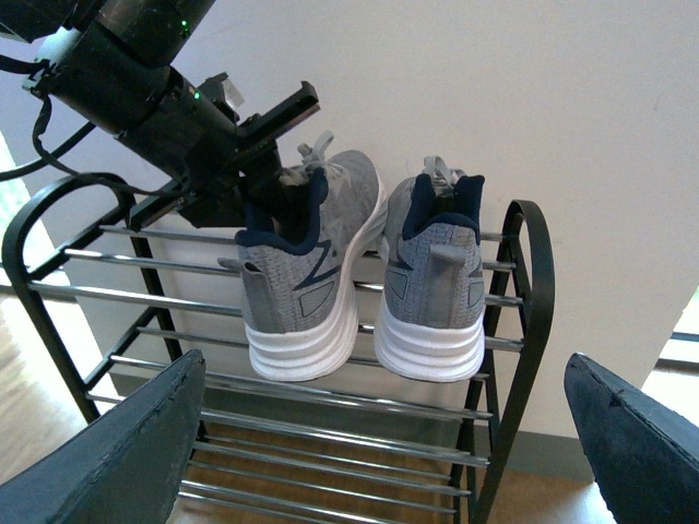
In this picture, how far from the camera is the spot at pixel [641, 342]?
About 60.1 centimetres
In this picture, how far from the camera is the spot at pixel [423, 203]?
About 29.3 centimetres
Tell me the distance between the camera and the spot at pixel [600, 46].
About 41.6 centimetres
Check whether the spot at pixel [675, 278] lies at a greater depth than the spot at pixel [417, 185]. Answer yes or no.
Yes
